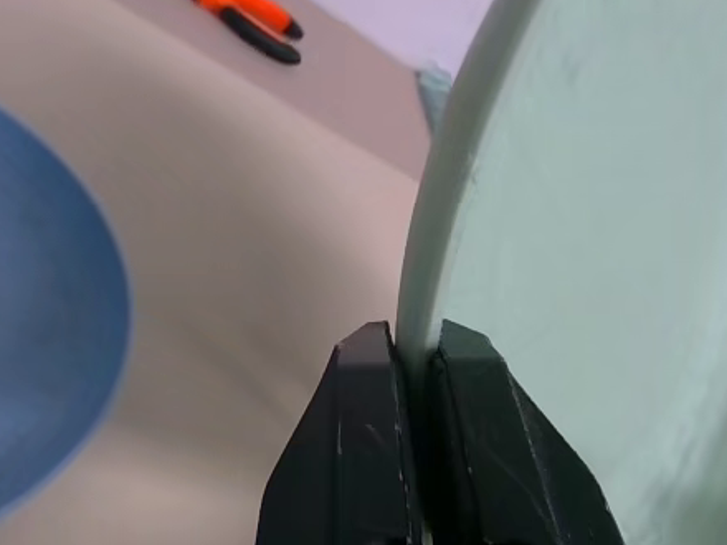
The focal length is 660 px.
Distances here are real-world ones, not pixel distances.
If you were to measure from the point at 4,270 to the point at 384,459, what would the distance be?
219 mm

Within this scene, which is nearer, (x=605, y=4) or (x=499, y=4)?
(x=499, y=4)

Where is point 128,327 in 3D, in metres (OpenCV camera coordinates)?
(-0.085, 0.020, 0.232)

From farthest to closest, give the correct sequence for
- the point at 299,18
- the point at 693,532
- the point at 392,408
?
the point at 299,18 → the point at 693,532 → the point at 392,408

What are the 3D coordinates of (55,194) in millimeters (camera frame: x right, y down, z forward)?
(-126, -32, 264)

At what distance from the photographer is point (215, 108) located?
1.324 feet

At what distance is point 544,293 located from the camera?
0.133 metres

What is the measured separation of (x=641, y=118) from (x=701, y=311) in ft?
0.279

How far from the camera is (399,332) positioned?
0.086m

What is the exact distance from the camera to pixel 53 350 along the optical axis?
228 millimetres

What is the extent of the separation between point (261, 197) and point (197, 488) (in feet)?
0.605

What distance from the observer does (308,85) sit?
513 millimetres

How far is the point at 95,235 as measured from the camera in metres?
0.259

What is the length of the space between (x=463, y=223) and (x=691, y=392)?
162 mm

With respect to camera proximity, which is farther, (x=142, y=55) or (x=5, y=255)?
(x=142, y=55)

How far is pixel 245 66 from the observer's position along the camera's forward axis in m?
0.465

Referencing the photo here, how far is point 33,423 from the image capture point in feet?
0.681

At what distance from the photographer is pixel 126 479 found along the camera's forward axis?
22.5 cm

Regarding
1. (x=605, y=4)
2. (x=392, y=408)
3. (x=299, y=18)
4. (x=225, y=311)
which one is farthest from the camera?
(x=299, y=18)

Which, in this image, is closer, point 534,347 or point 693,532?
point 534,347

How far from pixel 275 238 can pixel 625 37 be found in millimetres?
253

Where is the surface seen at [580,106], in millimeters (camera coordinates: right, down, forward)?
(42, -32, 128)

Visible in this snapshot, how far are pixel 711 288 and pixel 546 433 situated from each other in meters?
0.161
